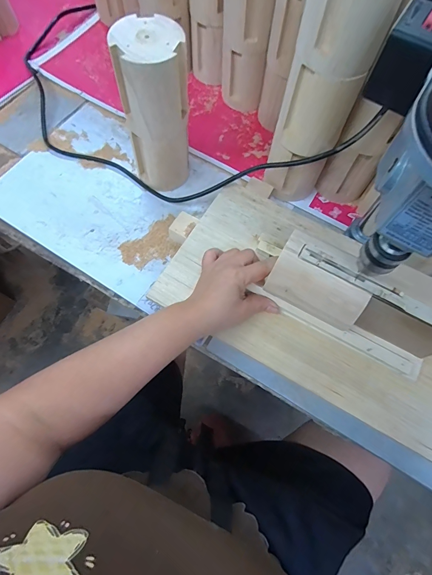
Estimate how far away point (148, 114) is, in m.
0.389
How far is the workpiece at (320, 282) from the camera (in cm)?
34.4
